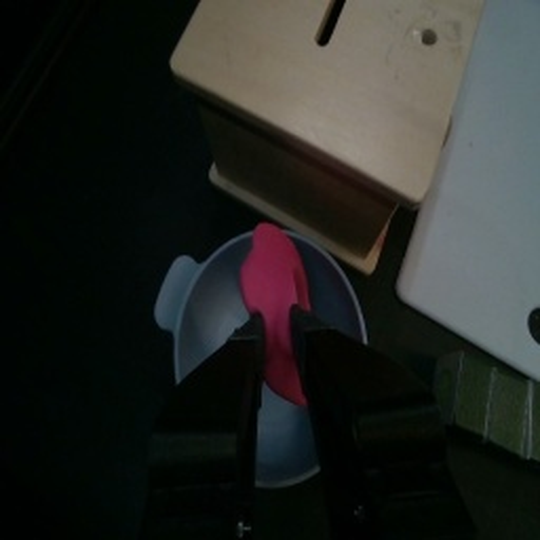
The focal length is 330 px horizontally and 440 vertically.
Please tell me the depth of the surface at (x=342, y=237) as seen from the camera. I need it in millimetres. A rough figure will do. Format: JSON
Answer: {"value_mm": 264}
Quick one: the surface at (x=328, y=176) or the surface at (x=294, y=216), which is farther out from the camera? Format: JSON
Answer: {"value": "surface at (x=294, y=216)"}
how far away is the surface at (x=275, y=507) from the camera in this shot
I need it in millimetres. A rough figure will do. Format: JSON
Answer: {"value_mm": 246}
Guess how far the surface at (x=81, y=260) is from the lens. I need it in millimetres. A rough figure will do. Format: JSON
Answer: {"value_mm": 295}
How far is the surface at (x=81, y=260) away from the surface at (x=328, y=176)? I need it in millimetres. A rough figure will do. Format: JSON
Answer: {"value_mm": 228}
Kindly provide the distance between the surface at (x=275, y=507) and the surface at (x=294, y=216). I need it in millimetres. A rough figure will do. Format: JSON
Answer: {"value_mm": 173}
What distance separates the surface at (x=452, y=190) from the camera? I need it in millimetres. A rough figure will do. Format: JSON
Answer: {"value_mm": 291}
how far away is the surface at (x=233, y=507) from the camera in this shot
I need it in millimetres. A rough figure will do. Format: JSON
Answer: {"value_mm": 67}
